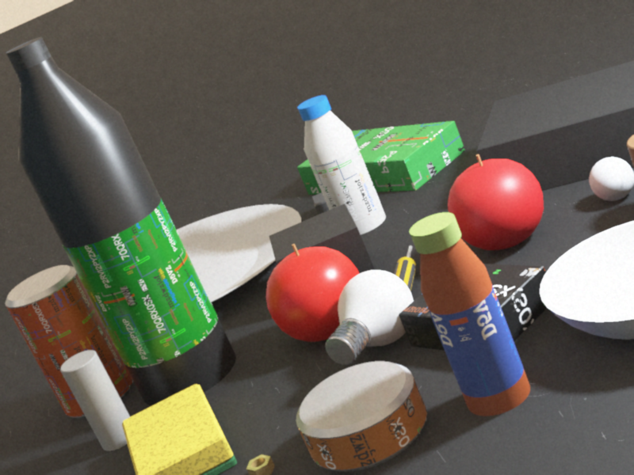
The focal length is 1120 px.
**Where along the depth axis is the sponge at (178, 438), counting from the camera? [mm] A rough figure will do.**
roughly 812 mm

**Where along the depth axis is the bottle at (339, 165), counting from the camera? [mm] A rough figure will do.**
roughly 1084 mm

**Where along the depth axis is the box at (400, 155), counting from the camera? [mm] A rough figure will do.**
roughly 1165 mm

